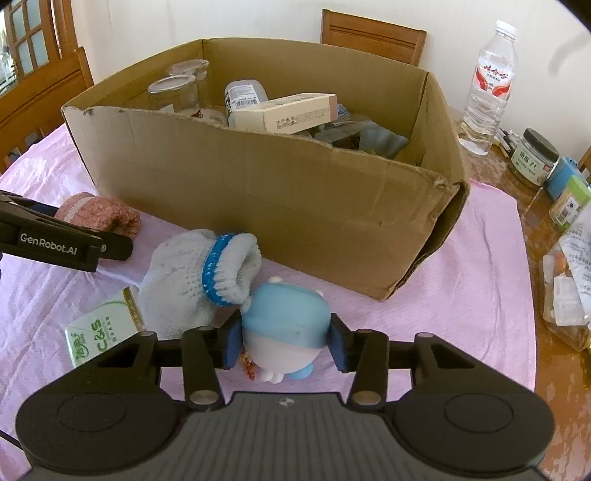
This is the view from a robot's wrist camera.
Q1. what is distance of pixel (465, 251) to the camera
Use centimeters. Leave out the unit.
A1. 20.6

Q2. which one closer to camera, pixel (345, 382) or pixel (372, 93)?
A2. pixel (345, 382)

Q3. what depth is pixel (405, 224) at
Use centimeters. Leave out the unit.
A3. 11.8

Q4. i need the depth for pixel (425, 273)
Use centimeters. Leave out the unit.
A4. 19.1

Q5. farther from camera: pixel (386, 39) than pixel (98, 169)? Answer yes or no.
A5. Yes.

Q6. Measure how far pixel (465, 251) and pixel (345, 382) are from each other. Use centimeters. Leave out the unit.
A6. 15.8

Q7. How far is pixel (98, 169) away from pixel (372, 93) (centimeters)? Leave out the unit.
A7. 28.7

